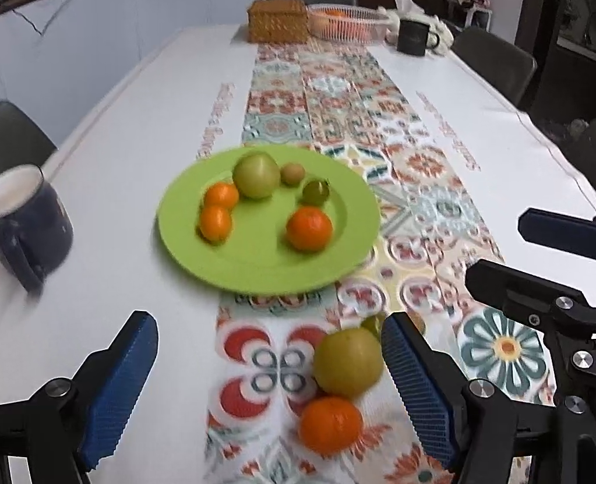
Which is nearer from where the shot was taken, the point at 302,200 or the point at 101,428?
the point at 101,428

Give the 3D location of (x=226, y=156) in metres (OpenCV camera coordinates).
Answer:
(-0.084, -0.100, 0.408)

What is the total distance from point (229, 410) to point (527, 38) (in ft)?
7.024

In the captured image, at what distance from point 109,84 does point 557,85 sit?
250.9 centimetres

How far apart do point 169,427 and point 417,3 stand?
2.646m

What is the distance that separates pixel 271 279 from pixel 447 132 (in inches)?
16.42

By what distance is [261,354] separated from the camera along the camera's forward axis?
26.2cm

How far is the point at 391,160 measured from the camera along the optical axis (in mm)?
459

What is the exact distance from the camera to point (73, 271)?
0.989 ft

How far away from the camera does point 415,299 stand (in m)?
0.305

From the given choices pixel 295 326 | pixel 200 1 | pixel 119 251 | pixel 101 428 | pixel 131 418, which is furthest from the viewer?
pixel 200 1

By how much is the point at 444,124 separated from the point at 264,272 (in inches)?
17.29

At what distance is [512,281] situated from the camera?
0.119 m

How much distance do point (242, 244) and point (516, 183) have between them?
39.8cm

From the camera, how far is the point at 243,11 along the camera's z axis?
1.639 m

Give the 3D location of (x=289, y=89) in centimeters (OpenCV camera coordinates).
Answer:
(-1.3, -27.5, 61.0)

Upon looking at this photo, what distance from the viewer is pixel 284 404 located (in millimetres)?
236

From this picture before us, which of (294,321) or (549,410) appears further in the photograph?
(294,321)

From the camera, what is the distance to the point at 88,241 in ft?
1.082

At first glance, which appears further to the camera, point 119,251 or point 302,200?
point 302,200

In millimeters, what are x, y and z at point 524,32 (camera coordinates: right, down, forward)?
(1257, -1094, 1400)

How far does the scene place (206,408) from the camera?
0.229 m

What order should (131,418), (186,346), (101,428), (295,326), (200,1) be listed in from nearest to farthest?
(101,428), (131,418), (186,346), (295,326), (200,1)
